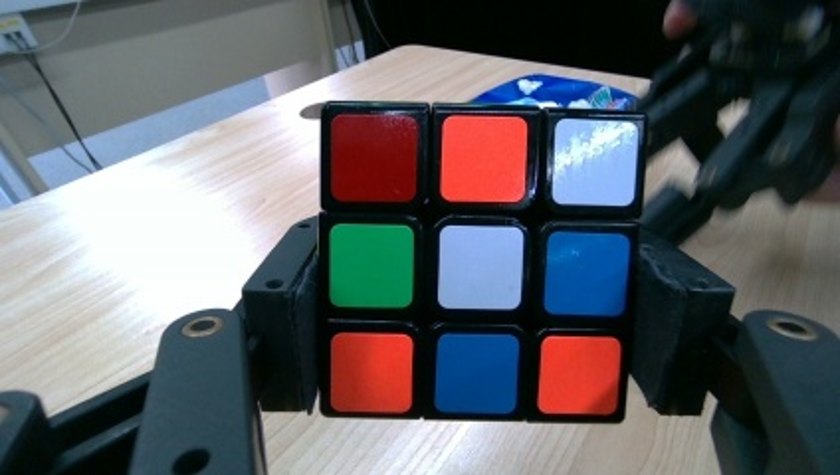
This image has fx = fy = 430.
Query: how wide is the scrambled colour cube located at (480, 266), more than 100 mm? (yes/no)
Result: No.
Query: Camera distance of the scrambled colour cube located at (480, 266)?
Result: Estimated at 79 mm.
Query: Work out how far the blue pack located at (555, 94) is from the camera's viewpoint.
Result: Close to 344 mm.
